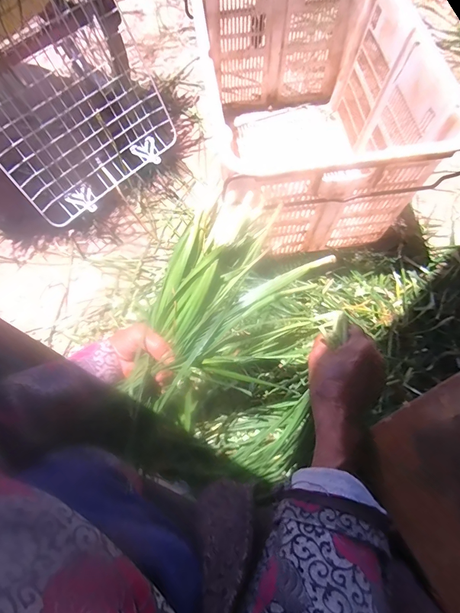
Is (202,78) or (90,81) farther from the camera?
(202,78)

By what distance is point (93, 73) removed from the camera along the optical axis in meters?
0.868

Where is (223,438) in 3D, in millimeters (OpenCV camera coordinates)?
(-12, 225, 594)

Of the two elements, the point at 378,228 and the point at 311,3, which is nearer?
the point at 378,228

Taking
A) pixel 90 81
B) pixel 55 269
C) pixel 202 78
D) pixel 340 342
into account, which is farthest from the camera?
pixel 202 78

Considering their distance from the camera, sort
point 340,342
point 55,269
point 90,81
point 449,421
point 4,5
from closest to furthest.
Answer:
1. point 340,342
2. point 449,421
3. point 4,5
4. point 90,81
5. point 55,269

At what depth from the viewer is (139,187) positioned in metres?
1.099

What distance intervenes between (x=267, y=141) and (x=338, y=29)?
0.368m

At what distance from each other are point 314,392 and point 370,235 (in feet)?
2.288

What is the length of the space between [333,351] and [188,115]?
1.128m

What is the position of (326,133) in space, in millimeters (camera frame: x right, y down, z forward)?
(306, -552, 1176)

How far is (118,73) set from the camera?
2.970 ft

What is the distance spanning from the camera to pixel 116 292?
938mm

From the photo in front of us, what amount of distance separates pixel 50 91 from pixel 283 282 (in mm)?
747

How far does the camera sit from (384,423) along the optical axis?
55.3cm

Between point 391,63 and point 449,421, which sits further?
point 391,63

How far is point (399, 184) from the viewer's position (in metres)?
0.774

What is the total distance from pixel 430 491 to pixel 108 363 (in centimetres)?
48.6

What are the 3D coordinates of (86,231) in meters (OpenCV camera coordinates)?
(-0.421, -0.216, 1.031)

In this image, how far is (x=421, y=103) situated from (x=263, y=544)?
2.964 feet

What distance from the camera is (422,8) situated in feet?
5.018

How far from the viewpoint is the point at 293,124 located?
1188 millimetres

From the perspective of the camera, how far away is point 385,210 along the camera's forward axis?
2.829 feet
